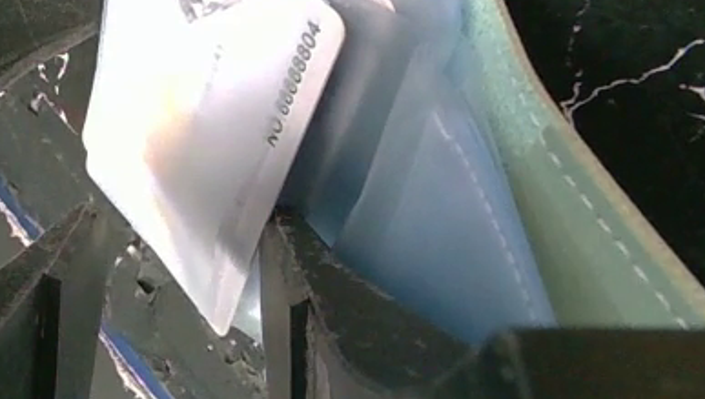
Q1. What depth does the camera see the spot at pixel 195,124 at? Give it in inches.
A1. 5.5 in

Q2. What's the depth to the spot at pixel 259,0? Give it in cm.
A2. 11.8 cm

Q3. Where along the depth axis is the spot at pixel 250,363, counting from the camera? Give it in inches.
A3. 8.4 in

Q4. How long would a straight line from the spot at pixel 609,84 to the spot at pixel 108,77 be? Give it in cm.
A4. 9.4 cm

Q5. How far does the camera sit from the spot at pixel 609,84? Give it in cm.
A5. 11.1 cm

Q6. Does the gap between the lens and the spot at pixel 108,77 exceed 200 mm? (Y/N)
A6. N

